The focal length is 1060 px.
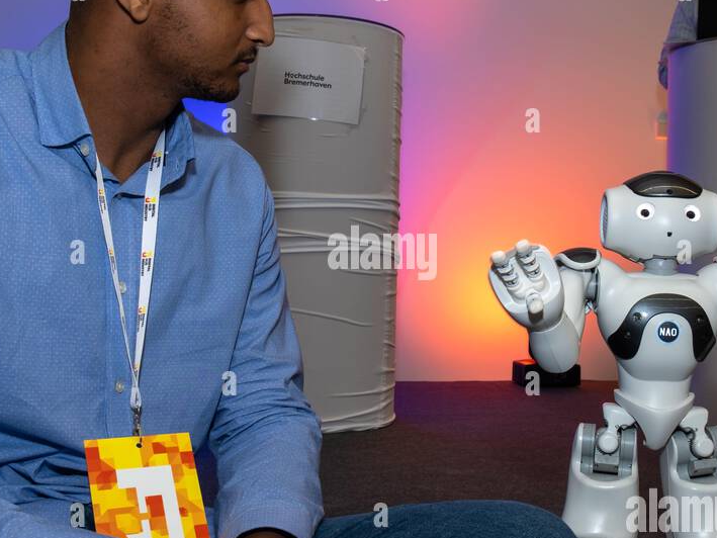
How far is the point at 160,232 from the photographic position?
131 centimetres

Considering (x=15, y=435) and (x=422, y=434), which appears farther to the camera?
(x=422, y=434)

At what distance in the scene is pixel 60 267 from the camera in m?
1.20

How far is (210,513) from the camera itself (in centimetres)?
128

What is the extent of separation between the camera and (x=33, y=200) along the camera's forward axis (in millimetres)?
1205

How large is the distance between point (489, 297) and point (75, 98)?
3.76 meters

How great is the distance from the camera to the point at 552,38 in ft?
16.0

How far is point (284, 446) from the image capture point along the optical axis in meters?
1.26

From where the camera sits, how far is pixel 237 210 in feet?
4.60

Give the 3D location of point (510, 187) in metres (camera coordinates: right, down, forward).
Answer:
(0.70, -0.37, 4.87)

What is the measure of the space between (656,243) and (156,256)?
31.3 inches

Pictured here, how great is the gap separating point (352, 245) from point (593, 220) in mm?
1765

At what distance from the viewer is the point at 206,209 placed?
1382mm

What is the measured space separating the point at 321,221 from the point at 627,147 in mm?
2006

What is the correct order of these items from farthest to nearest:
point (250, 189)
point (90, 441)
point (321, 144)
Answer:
point (321, 144) > point (250, 189) > point (90, 441)

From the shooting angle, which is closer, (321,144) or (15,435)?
(15,435)

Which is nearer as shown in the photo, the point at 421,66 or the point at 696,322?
the point at 696,322

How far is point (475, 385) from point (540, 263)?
10.7 feet

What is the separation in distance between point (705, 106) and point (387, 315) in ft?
4.11

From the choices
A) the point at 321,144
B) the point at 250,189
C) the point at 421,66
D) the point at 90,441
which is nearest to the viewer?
the point at 90,441

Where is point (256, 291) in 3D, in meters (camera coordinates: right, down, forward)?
(-0.14, 0.03, 1.42)

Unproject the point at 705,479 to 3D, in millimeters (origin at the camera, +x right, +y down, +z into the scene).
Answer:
(561, 341, 1699)

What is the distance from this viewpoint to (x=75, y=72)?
1358mm
